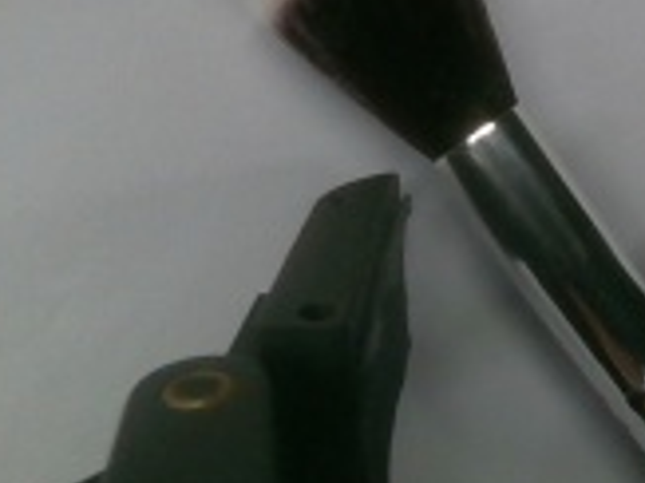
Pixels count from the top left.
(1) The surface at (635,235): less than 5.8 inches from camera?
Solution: yes
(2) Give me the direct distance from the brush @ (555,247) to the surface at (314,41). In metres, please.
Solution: 0.038 metres
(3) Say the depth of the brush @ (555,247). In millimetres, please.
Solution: 101 millimetres
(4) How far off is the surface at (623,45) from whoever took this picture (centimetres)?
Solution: 11.2 centimetres
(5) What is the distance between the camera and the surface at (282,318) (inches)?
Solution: 2.8 inches
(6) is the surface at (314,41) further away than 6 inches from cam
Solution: no
